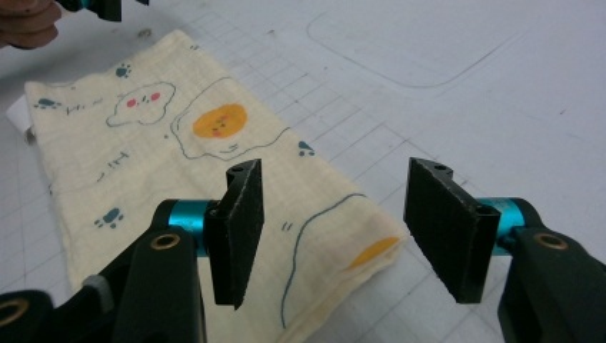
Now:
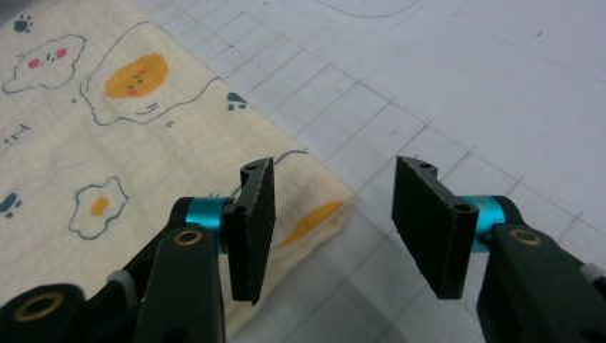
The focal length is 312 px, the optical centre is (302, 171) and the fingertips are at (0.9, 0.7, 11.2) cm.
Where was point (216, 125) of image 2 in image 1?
[289, 166]
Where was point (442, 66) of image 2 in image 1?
[478, 132]
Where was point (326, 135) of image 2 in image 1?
[379, 182]
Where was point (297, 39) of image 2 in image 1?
[354, 100]
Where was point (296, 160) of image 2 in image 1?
[357, 202]
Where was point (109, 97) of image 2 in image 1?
[196, 136]
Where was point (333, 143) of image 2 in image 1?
[386, 190]
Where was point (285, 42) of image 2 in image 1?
[343, 102]
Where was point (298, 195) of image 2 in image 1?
[361, 230]
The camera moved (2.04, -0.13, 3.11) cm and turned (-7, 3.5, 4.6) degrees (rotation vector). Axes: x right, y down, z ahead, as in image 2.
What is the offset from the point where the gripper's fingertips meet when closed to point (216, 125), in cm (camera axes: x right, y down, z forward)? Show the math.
Same point in image 1: (289, 166)
Lens distortion: small
With the camera's turn undone = (289, 166) rotated by (7, -3.5, -4.6) degrees = (268, 129)
Disparity in x = 268 - 216 = 52 px
Pixels from centre = 268 - 302 = -34 px
Depth = (focal length × move right - pixels from centre × move ahead) / disparity = (312 × 2.04 - (-34) × 3.11) / 52 = (636.48 - (-105.74)) / 52 = 742.22 / 52 = 14.3 cm
Right of the camera = (x - centre x) × depth / focal length = (216 - 302) × 14.3 / 312 = -3.9 cm
Down from the camera = (y - centre y) × depth / focal length = (125 - 171) × 14.3 / 312 = -2.1 cm
From the fingertips = (right, down, depth) - fingertips = (-3.9, -2.1, 14.3) - (0.9, 0.7, 11.2) = (-4.8, -2.8, 3.1) cm
Between the fingers? no
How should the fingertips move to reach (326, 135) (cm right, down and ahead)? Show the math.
Same point in image 1: (379, 182)
Lens distortion: small
With the camera's turn undone = (379, 182) rotated by (7, -3.5, -4.6) degrees = (358, 139)
Disparity in x = 358 - 326 = 32 px
Pixels from centre = 358 - 302 = 56 px
Depth = (focal length × move right - pixels from centre × move ahead) / disparity = (312 × 2.04 - 56 × 3.11) / 32 = (636.48 - 174.16) / 32 = 462.32 / 32 = 14.4 cm
Right of the camera = (x - centre x) × depth / focal length = (326 - 302) × 14.4 / 312 = 1.1 cm
Down from the camera = (y - centre y) × depth / focal length = (135 - 171) × 14.4 / 312 = -1.7 cm
From the fingertips = (right, down, depth) - fingertips = (1.1, -1.7, 14.4) - (0.9, 0.7, 11.2) = (0.2, -2.4, 3.2) cm
Between the fingers? no
